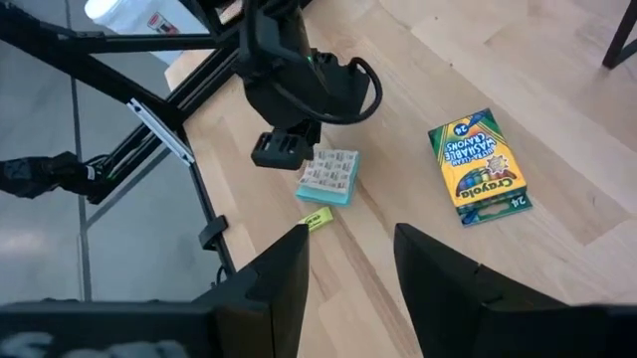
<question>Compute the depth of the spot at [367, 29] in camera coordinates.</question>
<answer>0.506 m</answer>
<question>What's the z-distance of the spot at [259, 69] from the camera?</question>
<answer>0.232 m</answer>
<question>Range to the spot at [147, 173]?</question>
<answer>2.077 m</answer>
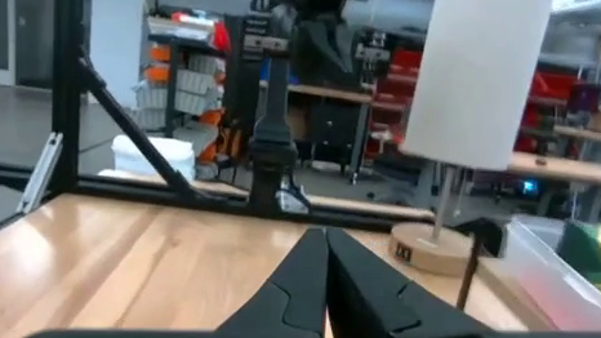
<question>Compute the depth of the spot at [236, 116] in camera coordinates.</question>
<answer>4.274 m</answer>
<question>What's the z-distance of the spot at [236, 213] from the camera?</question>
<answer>0.749 m</answer>
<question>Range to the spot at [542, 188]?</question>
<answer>4.144 m</answer>
